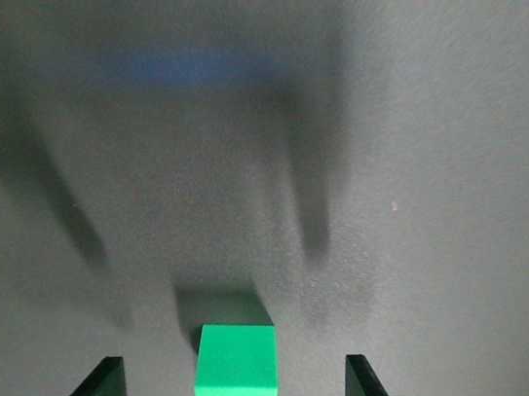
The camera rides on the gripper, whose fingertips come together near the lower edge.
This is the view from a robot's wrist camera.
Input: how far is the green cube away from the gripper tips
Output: 0.7 cm
